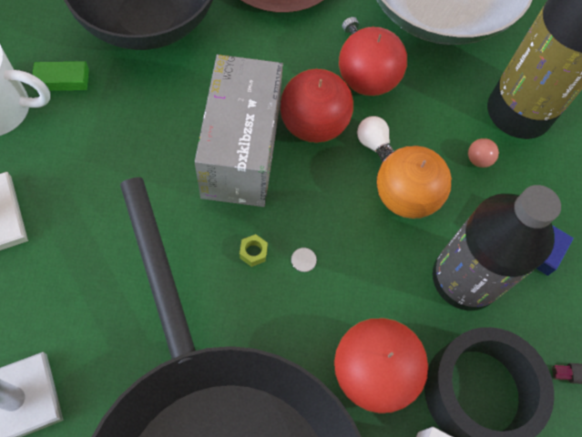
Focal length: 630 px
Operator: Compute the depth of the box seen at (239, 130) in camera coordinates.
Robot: around 59.5 cm
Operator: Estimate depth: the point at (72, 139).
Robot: around 67.1 cm
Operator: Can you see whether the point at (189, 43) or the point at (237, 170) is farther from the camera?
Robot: the point at (189, 43)
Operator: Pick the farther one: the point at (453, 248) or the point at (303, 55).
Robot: the point at (303, 55)
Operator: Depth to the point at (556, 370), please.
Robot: around 59.3 cm
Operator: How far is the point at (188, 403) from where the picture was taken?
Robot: around 56.7 cm
